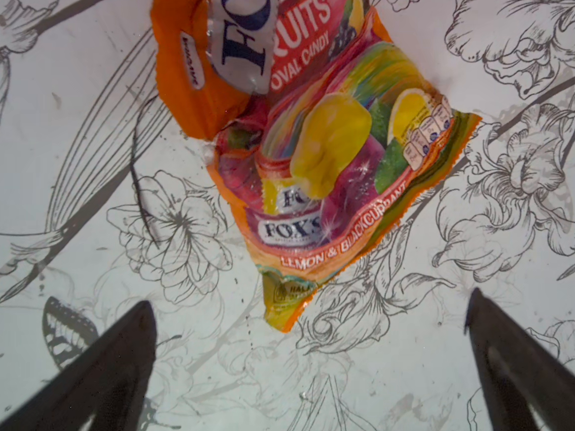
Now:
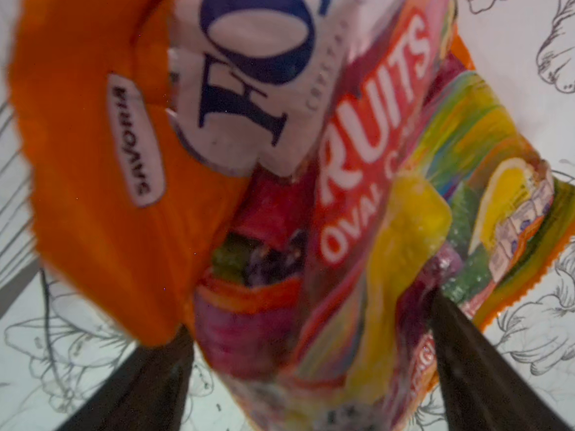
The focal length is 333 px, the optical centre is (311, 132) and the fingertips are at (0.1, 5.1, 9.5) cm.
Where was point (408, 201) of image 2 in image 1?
[342, 106]
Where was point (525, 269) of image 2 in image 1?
[441, 170]
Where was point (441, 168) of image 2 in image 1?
[363, 91]
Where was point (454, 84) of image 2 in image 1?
[373, 47]
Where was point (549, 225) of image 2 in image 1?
[454, 140]
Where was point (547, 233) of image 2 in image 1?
[453, 145]
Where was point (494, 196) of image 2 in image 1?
[401, 109]
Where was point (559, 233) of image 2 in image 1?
[460, 143]
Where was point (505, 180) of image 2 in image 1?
[409, 101]
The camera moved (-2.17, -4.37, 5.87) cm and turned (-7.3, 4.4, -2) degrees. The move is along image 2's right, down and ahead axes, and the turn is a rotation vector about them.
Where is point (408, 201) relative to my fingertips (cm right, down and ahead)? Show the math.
In image 1: (342, 106)
Lens distortion: small
Corrected for the turn = (342, 106) rotated by (7.3, -4.4, 2) degrees = (318, 64)
Shift in y = 64 - 201 = -137 px
Pixels from centre = 64 - 132 = -68 px
Depth = (focal length × move down - pixels from centre × move ahead) / shift = (333 × (-4.37) - (-68) × 5.87) / (-137) = (-1455.21 - (-399.16)) / (-137) = -1056.05 / (-137) = 7.7 cm
Right of the camera = (x - centre x) × depth / focal length = (408 - 311) × 7.7 / 333 = 2.2 cm
Down from the camera = (y - centre y) × depth / focal length = (201 - 132) × 7.7 / 333 = 1.6 cm
From the fingertips = (right, down, depth) - fingertips = (2.2, 1.6, 7.7) - (0.1, 5.1, 9.5) = (2.1, -3.5, -1.8) cm
Would closing now pinch that exact spot? no
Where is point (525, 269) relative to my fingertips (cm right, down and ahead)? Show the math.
In image 1: (441, 170)
Lens distortion: small
Corrected for the turn = (441, 170) rotated by (7.3, -4.4, 2) degrees = (411, 131)
Shift in y = 131 - 269 = -138 px
Pixels from centre = 131 - 132 = -1 px
Depth = (focal length × move down - pixels from centre × move ahead) / shift = (333 × (-4.37) - (-1) × 5.87) / (-138) = (-1455.21 - (-5.87)) / (-138) = -1449.34 / (-138) = 10.5 cm
Right of the camera ≈ 6.8 cm
Down from the camera ≈ 4.0 cm
From the fingertips = (right, down, depth) - fingertips = (6.8, 4.0, 10.5) - (0.1, 5.1, 9.5) = (6.7, -1.1, 1.0) cm
Would closing now pinch that exact spot? no
